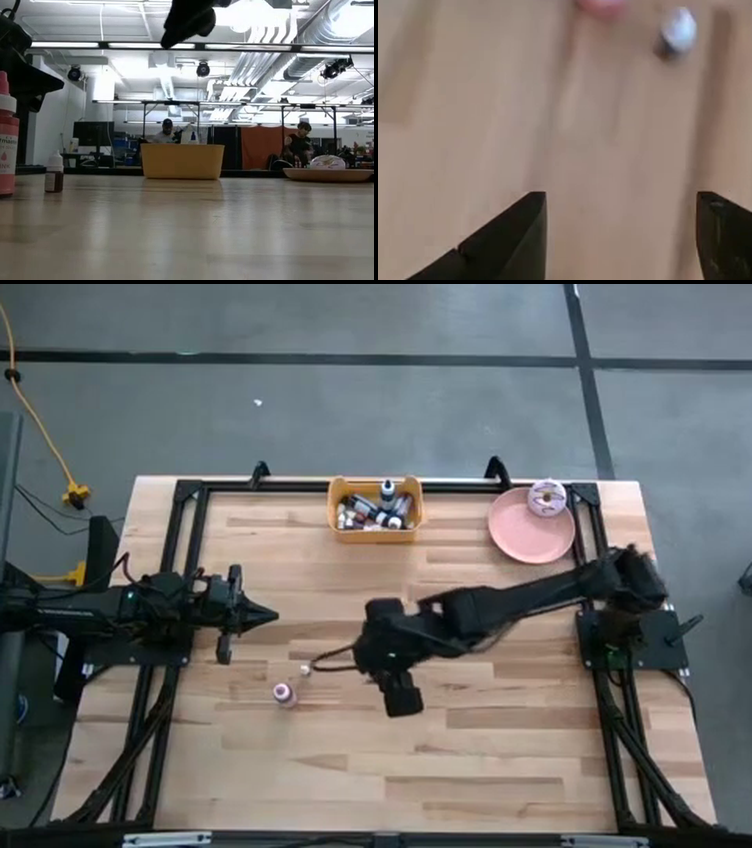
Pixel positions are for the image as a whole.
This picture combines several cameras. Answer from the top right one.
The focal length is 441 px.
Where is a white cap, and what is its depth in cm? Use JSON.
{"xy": [676, 32], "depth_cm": 26.3}
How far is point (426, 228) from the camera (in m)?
0.270
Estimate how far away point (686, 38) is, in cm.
26.6
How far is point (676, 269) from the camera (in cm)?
27.1
